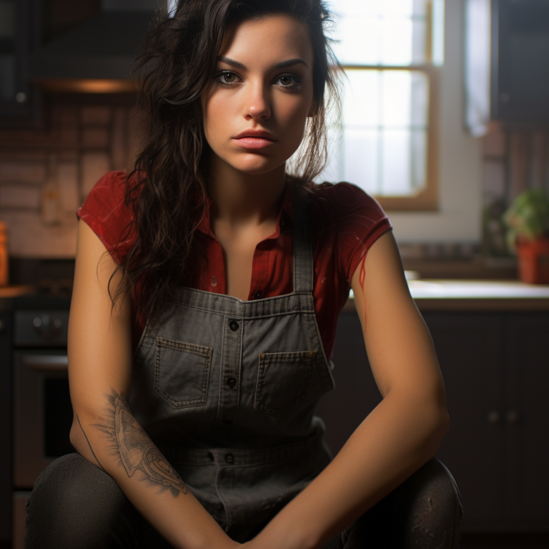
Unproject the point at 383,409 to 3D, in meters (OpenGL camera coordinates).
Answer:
(0.17, -0.21, -0.93)

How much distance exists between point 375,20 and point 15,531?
8.55 feet

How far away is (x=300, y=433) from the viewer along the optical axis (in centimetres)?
113

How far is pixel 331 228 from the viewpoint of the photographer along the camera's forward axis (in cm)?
113

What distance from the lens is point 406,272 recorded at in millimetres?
2703

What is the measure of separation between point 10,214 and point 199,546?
2199mm

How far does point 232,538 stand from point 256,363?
29 cm

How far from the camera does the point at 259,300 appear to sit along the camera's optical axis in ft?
3.56

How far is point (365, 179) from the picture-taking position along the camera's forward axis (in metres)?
2.94

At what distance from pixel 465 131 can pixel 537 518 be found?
1675 mm

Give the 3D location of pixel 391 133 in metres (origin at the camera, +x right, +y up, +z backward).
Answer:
(0.56, 0.68, -2.93)

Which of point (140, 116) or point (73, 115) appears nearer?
point (140, 116)

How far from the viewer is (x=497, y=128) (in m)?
2.51

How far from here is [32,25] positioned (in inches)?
89.7

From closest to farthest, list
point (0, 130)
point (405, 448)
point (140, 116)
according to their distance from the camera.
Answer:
point (405, 448), point (140, 116), point (0, 130)

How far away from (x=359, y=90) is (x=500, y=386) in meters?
1.55

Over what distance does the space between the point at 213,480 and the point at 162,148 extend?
589 mm

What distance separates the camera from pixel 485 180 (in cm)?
281

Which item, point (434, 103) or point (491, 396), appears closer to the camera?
point (491, 396)

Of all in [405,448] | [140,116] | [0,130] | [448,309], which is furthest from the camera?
[0,130]

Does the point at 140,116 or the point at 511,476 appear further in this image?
the point at 511,476

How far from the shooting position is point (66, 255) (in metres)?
2.69

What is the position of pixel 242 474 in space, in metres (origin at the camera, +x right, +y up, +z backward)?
(-0.06, -0.35, -1.06)
